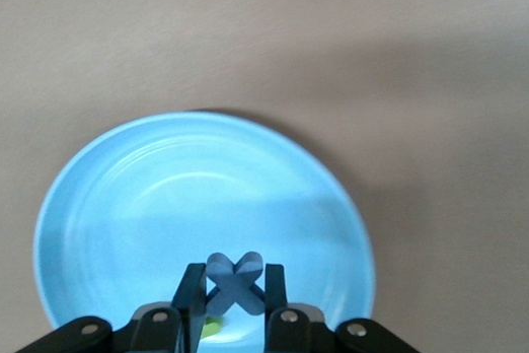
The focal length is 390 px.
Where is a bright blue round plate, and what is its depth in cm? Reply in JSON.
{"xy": [172, 189], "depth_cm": 24.0}
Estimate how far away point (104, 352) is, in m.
0.107
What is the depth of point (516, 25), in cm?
20.6
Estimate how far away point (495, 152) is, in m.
0.222
